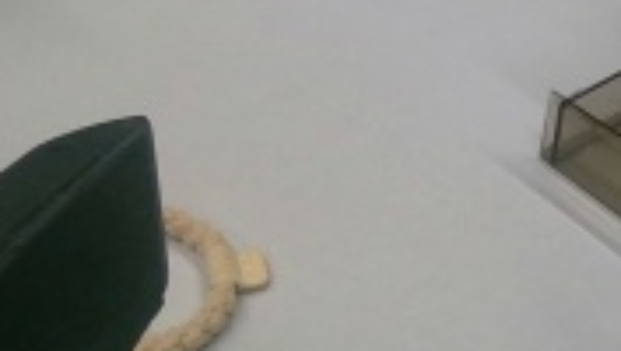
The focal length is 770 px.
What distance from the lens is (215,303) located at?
22.2 centimetres

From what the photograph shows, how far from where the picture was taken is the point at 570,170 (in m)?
0.260

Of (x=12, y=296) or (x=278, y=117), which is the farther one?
(x=278, y=117)

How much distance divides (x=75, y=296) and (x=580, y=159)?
0.690 ft

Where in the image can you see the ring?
(194, 289)

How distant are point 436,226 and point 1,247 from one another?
0.192m

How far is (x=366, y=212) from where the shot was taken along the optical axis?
0.255 m

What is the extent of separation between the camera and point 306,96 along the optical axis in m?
0.306

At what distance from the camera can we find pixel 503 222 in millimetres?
249

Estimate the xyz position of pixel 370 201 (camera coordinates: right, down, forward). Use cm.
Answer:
(2.1, 0.9, 25.8)

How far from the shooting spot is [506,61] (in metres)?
0.322

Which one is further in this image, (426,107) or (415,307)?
(426,107)

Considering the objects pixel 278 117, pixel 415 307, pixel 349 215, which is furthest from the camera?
pixel 278 117

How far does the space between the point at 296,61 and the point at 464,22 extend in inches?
3.30

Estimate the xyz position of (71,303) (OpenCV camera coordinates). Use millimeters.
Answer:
(-22, 12, 77)

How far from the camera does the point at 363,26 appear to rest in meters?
0.346

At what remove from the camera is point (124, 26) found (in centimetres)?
34.7

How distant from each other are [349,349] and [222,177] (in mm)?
82
